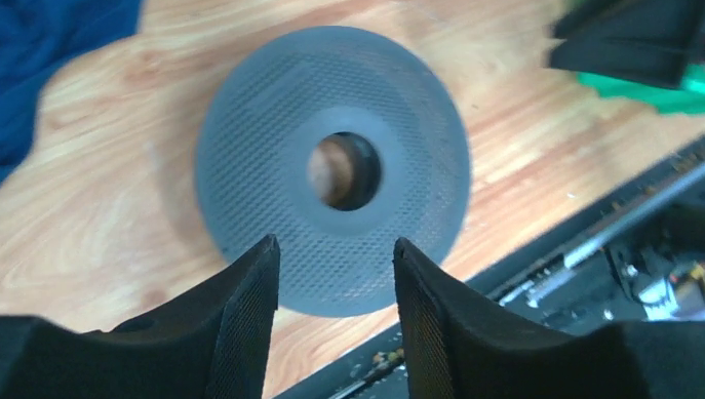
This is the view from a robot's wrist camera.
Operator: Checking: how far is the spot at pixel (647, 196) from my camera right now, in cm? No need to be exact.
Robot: Around 50 cm.
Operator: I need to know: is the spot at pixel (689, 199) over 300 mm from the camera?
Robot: Yep.
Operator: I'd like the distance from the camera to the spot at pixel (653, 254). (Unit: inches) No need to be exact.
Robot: Around 19 in.
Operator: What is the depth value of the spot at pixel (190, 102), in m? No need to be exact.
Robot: Around 0.33 m.
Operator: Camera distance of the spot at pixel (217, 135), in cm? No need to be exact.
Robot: Around 27 cm.
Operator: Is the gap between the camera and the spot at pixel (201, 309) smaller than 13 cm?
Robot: Yep.
